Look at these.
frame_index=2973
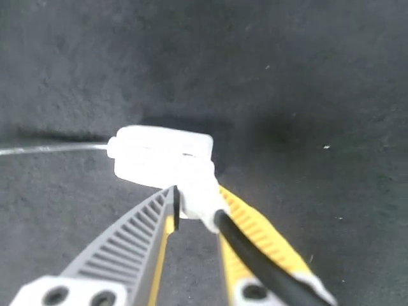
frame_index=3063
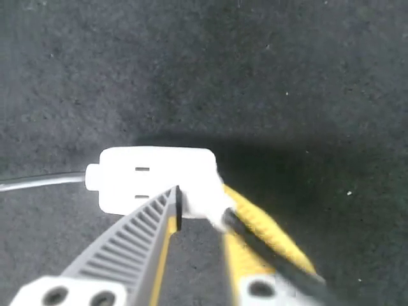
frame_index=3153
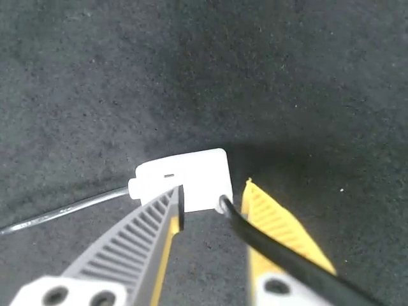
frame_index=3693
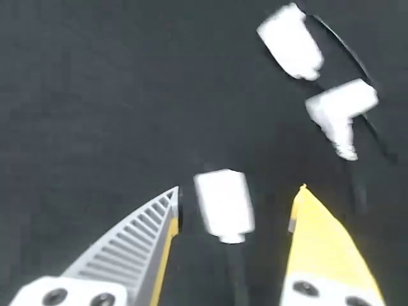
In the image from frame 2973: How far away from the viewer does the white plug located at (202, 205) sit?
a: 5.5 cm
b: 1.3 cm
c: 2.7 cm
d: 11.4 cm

d: 11.4 cm

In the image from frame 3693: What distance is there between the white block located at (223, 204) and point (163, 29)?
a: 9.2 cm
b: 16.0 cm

b: 16.0 cm

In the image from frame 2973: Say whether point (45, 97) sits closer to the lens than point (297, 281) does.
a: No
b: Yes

a: No

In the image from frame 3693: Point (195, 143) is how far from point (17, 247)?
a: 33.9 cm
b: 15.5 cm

b: 15.5 cm

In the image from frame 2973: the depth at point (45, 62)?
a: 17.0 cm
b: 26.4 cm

a: 17.0 cm

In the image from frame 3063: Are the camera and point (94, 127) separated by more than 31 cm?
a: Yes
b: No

b: No

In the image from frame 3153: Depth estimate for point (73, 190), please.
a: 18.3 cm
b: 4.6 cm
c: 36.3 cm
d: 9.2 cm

a: 18.3 cm

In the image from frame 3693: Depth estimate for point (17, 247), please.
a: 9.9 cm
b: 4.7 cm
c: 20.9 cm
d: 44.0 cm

c: 20.9 cm

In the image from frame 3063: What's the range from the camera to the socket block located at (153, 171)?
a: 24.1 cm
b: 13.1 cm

b: 13.1 cm

